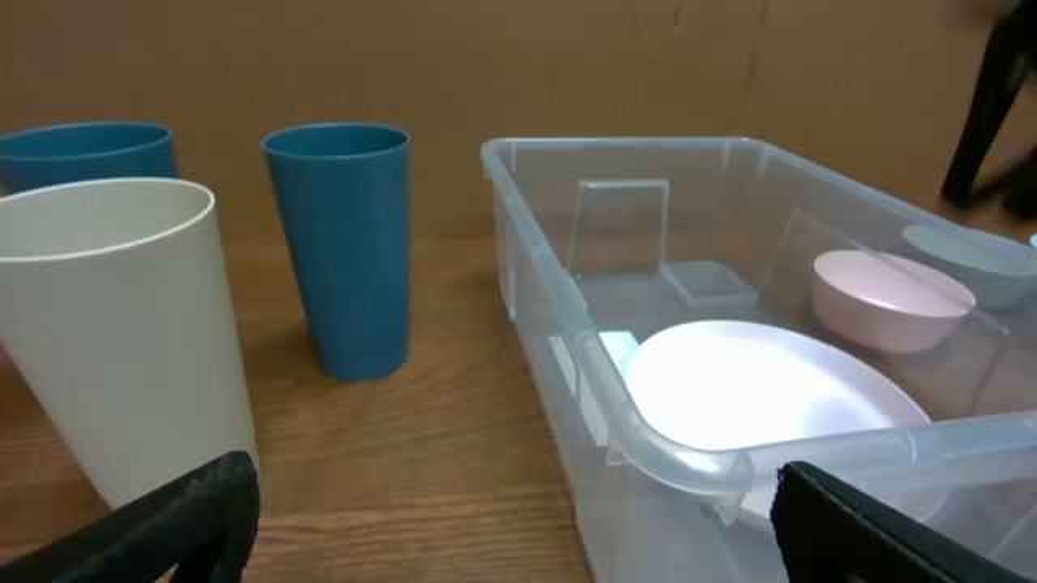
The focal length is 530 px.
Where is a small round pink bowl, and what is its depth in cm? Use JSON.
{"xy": [891, 313], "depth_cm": 36.3}
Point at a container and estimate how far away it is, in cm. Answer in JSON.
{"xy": [668, 232], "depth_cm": 52.5}
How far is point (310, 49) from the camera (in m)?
0.497
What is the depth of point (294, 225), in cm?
31.9
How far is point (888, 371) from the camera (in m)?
0.371
